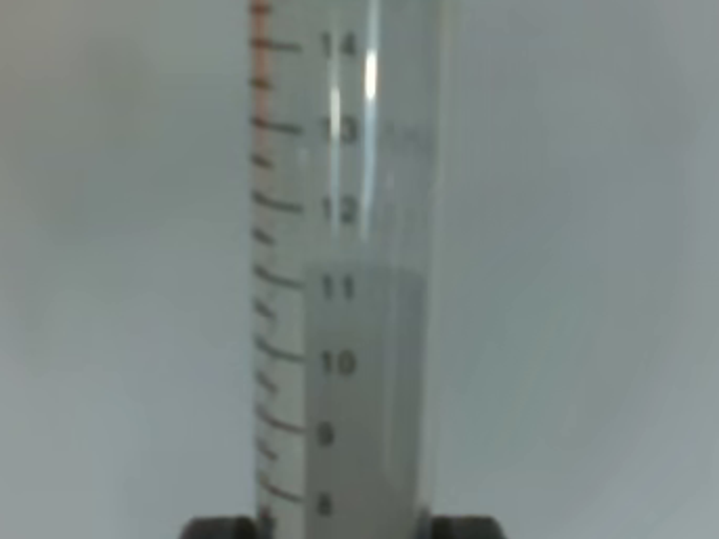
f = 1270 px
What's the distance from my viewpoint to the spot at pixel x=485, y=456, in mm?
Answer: ~323 millimetres
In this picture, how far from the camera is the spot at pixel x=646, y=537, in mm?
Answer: ~325 millimetres
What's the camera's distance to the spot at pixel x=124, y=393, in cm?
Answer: ~31.6 centimetres
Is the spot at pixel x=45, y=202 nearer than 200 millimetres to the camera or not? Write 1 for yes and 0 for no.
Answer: 0
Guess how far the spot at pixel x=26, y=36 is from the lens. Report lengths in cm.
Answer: ~31.6 centimetres
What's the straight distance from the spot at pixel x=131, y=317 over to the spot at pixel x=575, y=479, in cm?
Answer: ~11.9 centimetres
